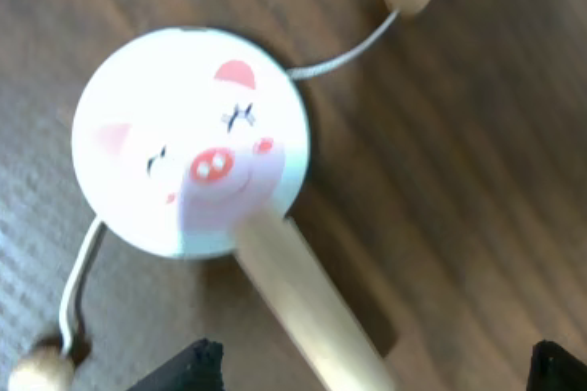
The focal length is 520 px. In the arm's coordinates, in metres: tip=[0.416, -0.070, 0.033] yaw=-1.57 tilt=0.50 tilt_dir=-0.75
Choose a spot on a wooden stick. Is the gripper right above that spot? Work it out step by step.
Wooden stick: pixel (275, 257)
Where the gripper would land: (316, 314)
Gap right in the image ≈ -0.010 m
Gap up in the image ≈ 0.014 m
Image right, in the arm's axes = (cos(yaw), sin(yaw)) = (cos(-1.57), sin(-1.57)) = (0.001, -1.000)
Image up, in the arm's axes = (-sin(yaw), cos(yaw)) = (1.000, 0.001)
Move = gap right × image right + gap up × image up = -0.010 × (0.001, -1.000) + 0.014 × (1.000, 0.001) = (0.014, 0.010) m
Goal = tip + move = (0.416, -0.070) + (0.014, 0.010) = (0.430, -0.060) m
Distance to move = √(0.014² + 0.010²) = 0.017 m
Lined up (within 0.02 m)? 0.017 < 0.02, so yes
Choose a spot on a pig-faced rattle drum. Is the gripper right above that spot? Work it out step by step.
Pig-faced rattle drum: pixel (191, 128)
Where the gripper would land: (316, 314)
Gap right in the image ≈ -0.028 m
Gap up in the image ≈ 0.044 m
Image right, in the arm's axes = (cos(yaw), sin(yaw)) = (cos(-1.57), sin(-1.57)) = (0.001, -1.000)
Image up, in the arm's axes = (-sin(yaw), cos(yaw)) = (1.000, 0.001)
Move = gap right × image right + gap up × image up = -0.028 × (0.001, -1.000) + 0.044 × (1.000, 0.001) = (0.044, 0.028) m
Goal = tip + move = (0.416, -0.070) + (0.044, 0.028) = (0.460, -0.042) m
Distance to move = √(0.044² + 0.028²) = 0.052 m
Lined up (within 0.02 m)? 0.052 ≥ 0.02, so no
